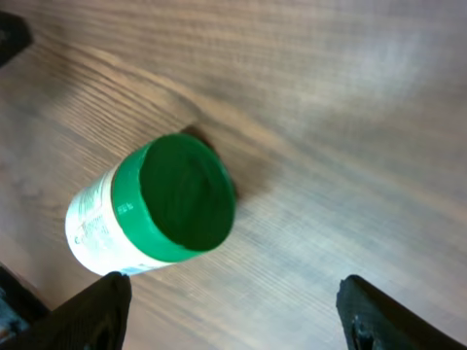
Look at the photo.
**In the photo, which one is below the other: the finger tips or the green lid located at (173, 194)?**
The finger tips

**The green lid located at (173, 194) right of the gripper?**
No

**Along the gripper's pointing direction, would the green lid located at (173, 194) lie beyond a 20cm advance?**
No

